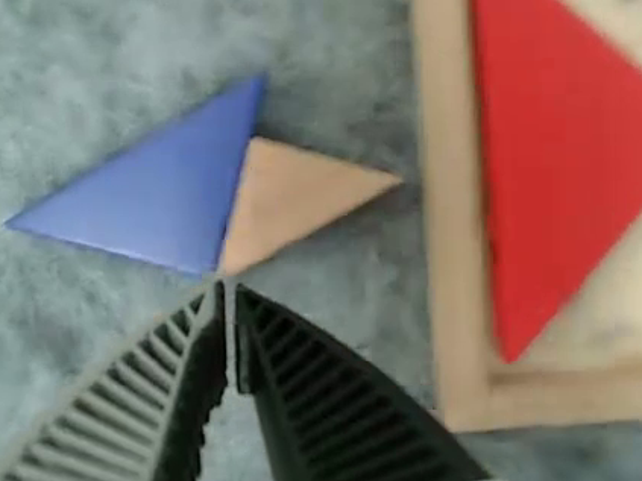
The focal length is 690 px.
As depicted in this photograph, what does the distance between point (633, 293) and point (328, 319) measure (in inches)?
2.50

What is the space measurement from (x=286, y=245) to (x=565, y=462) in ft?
0.259

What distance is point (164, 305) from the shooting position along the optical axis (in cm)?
14.7

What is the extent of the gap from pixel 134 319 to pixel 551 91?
9.6 cm

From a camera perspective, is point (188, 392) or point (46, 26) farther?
point (46, 26)

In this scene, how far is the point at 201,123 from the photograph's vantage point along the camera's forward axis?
0.133 metres

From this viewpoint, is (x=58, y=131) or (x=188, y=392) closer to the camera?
(x=188, y=392)

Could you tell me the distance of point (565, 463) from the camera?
15.8 cm

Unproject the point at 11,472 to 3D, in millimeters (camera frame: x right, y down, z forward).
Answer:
(-37, 28, 83)

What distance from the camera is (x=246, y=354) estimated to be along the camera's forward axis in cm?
11.5

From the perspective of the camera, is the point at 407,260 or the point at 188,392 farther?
the point at 407,260

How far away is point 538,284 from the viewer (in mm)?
142

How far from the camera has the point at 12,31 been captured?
0.442 feet

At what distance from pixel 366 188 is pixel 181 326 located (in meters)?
0.047

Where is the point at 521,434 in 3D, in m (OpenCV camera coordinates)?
(0.043, 0.042, 0.155)

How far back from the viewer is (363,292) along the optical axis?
0.148 meters

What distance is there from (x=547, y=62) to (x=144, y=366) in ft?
0.301

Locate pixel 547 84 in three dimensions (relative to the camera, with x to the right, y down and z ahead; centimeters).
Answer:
(4.3, -3.0, 13.3)

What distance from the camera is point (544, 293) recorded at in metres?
0.142

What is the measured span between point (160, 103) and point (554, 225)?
0.083 meters

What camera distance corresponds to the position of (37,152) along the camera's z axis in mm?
139
